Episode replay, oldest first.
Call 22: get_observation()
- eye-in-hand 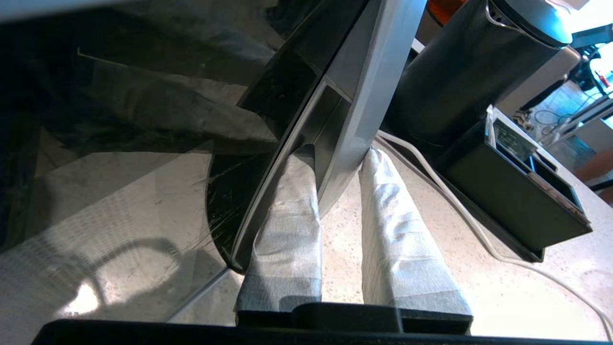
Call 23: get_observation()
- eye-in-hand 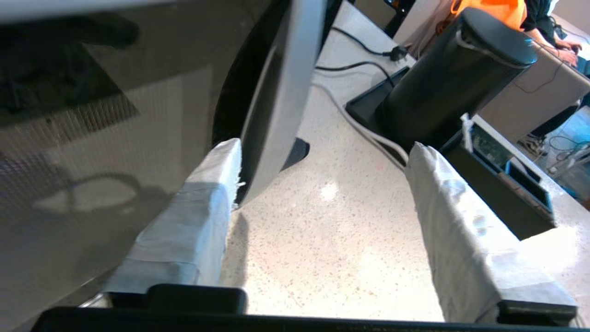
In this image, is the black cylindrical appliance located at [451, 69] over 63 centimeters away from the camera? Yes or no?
no
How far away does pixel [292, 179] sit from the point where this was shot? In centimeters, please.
41.6 centimeters
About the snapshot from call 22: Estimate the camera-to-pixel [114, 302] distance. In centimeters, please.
21.5 centimeters
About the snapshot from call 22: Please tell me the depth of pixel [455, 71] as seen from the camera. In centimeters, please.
35.6 centimeters
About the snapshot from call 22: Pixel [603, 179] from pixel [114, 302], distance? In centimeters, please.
220.5 centimeters
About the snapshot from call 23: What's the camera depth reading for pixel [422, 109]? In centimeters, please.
43.8 centimeters
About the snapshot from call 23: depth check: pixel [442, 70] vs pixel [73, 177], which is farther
pixel [442, 70]
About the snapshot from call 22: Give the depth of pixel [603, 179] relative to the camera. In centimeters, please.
160.4 centimeters
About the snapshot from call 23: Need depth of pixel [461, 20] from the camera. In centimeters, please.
37.3 centimeters
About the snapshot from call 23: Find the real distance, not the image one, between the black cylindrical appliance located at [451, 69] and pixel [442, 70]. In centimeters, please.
1.3 centimeters
